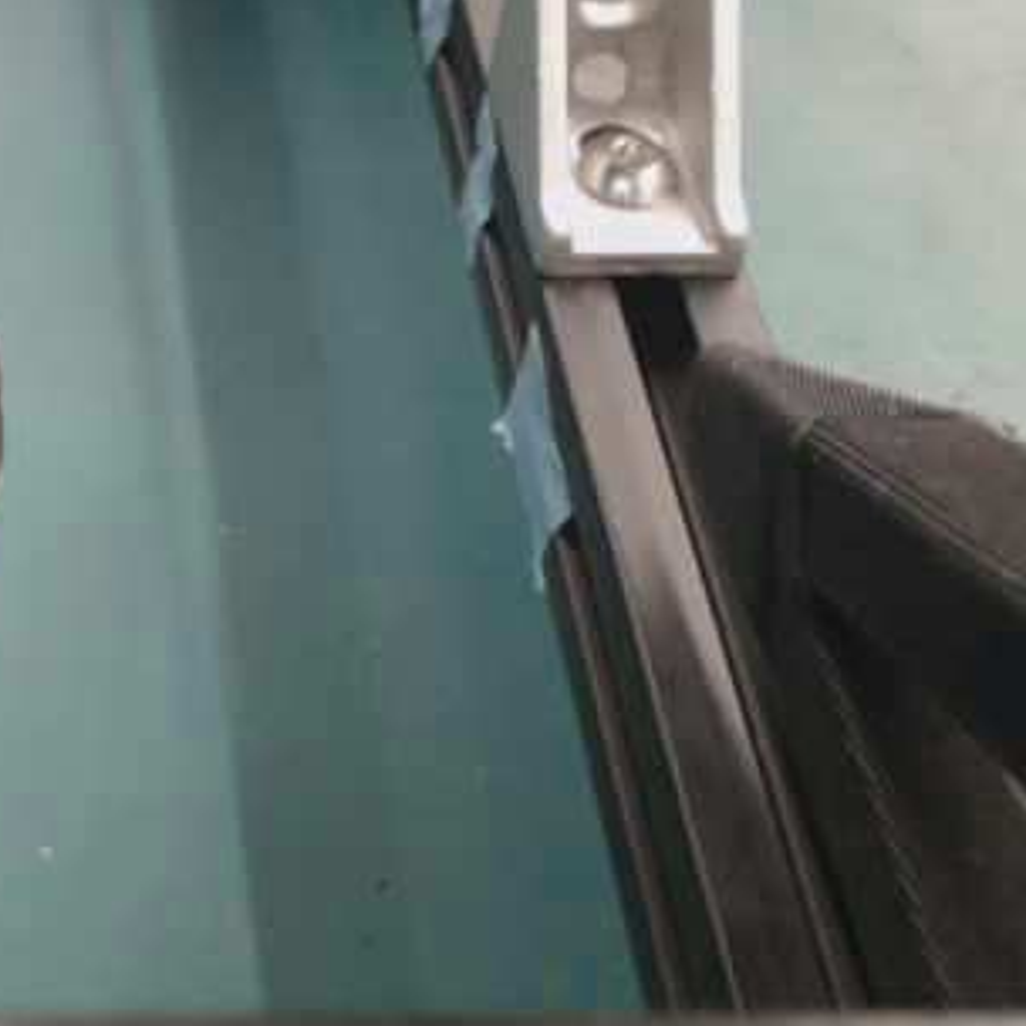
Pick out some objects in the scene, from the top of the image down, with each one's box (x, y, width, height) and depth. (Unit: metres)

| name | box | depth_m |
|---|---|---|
| blue tape piece | [459, 98, 41, 165] | 0.214 |
| blue tape piece | [493, 331, 81, 260] | 0.197 |

